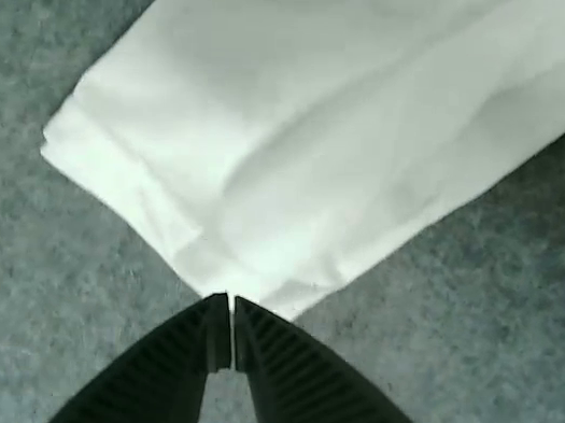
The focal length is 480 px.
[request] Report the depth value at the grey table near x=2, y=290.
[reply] About 0.225 meters
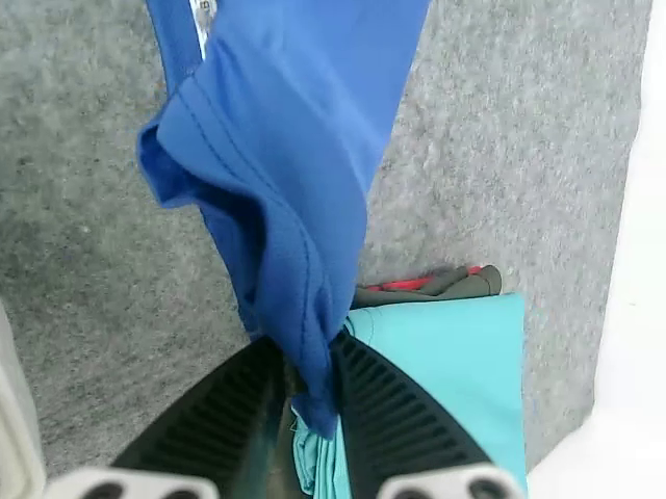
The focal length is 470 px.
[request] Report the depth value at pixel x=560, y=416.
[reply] About 0.556 meters
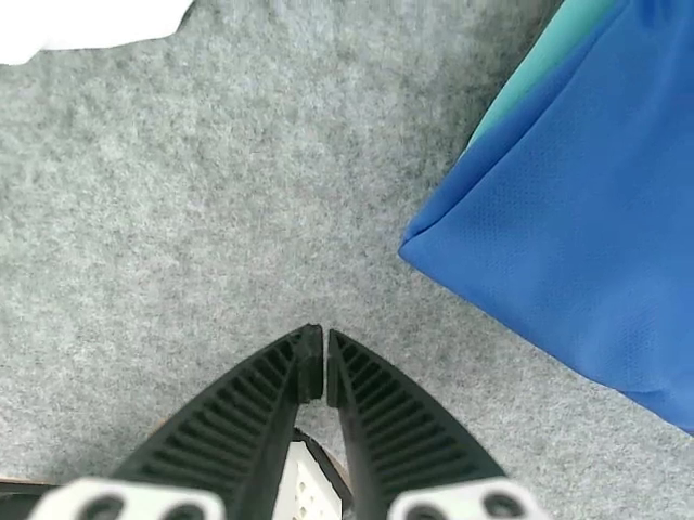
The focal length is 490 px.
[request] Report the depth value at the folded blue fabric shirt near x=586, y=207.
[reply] About 0.157 meters
